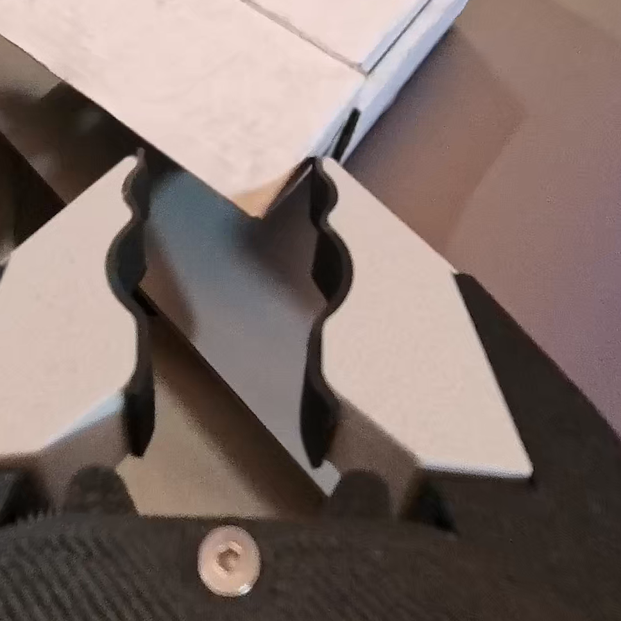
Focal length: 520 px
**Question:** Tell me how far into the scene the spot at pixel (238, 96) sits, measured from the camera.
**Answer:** 0.132 m

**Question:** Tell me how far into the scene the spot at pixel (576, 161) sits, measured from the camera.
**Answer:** 0.214 m

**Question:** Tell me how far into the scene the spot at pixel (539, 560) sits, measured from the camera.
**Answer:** 0.064 m

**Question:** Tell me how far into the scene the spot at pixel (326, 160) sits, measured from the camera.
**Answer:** 0.125 m

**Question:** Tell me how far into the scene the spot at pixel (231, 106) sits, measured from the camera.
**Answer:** 0.131 m

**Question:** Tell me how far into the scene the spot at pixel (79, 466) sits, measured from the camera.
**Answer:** 0.068 m

